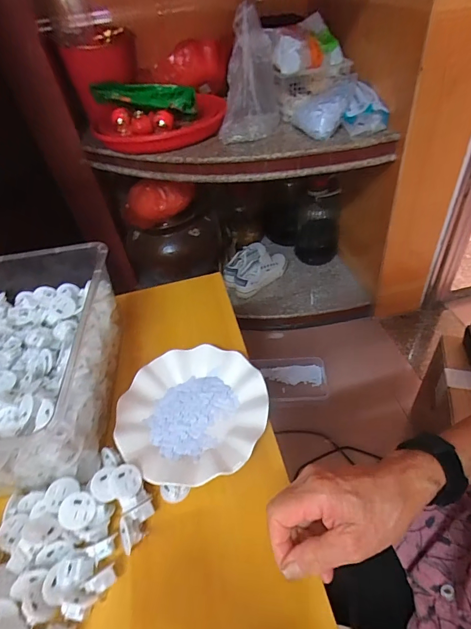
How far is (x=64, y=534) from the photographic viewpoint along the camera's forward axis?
36.7 cm

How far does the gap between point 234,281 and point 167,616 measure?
1.022 metres

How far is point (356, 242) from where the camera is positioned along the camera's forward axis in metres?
1.259

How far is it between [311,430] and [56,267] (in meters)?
0.730

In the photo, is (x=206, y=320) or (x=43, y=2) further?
(x=43, y=2)

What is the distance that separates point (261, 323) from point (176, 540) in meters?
0.895

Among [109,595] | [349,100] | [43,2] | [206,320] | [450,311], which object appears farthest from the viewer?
[450,311]

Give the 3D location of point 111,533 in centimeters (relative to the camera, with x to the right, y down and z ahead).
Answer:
(-12.7, 22.4, 38.5)

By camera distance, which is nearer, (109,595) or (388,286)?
(109,595)

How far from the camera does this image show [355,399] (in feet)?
3.350

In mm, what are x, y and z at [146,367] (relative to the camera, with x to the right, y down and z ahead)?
(-121, 73, 509)

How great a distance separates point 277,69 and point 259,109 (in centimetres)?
10.0

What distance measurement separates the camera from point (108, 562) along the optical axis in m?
0.366

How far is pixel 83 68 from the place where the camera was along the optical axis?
104.8 cm

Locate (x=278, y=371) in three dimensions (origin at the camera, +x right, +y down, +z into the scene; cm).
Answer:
(13.2, 17.2, 110.3)

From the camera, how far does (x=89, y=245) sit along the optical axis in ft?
1.707

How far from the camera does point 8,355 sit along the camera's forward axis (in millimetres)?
495

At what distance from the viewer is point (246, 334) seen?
1252mm

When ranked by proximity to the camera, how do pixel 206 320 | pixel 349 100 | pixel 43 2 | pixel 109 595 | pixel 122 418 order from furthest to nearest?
pixel 43 2 > pixel 349 100 > pixel 206 320 > pixel 122 418 > pixel 109 595

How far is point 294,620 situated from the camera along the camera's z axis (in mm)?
322

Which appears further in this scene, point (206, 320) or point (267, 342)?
point (267, 342)

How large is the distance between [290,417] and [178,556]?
0.677 metres

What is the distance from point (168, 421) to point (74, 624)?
0.650 ft
